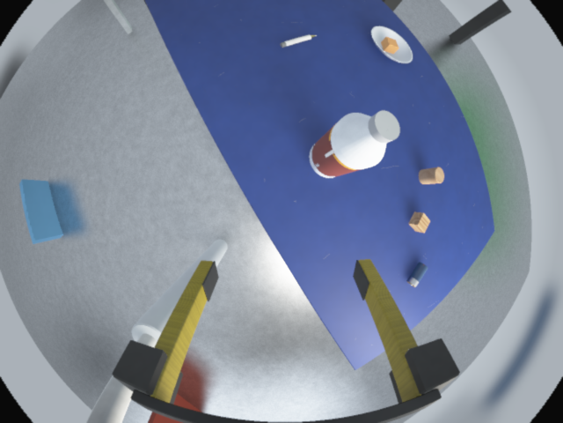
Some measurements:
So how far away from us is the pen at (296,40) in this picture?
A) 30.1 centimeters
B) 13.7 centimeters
A

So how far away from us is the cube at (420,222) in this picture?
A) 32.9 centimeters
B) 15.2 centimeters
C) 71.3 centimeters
A

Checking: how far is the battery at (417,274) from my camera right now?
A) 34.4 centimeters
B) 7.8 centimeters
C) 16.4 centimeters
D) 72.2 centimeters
A

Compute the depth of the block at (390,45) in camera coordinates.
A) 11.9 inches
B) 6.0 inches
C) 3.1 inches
A

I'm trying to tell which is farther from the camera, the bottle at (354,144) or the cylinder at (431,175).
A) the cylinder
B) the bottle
A

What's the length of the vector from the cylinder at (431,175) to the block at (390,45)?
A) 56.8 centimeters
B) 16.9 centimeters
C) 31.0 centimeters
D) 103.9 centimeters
C

